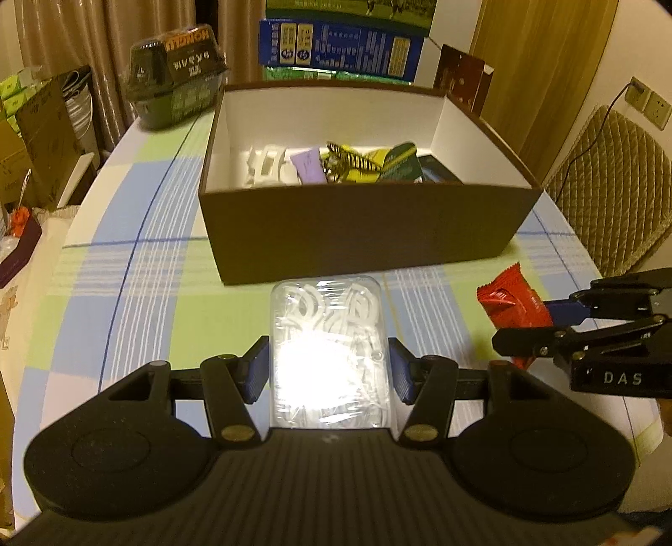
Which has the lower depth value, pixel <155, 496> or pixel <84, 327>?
pixel <155, 496>

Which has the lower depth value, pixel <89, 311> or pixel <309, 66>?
pixel <89, 311>

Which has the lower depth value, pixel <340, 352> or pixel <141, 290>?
pixel <340, 352>

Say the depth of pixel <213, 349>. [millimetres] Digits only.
267

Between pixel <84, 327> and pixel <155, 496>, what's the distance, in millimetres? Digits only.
317

